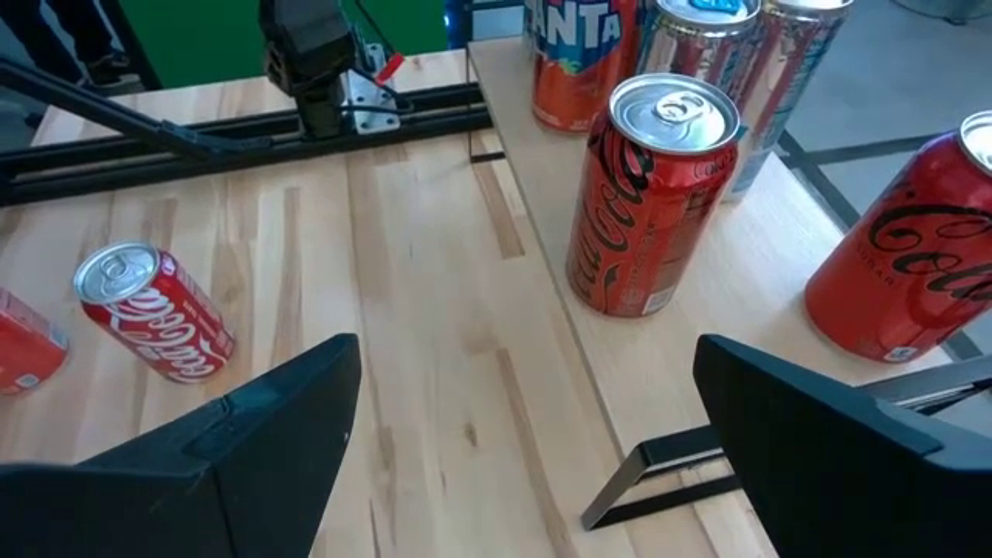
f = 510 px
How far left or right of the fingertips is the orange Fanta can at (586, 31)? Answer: 51 millimetres right
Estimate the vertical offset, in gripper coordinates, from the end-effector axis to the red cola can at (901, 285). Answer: 30 millimetres down
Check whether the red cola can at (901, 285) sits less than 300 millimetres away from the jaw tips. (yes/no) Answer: yes
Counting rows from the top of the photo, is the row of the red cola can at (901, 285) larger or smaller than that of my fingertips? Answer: smaller
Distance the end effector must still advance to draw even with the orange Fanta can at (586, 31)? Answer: roughly 272 millimetres
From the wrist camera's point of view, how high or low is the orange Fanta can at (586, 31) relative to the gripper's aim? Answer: 89 millimetres up
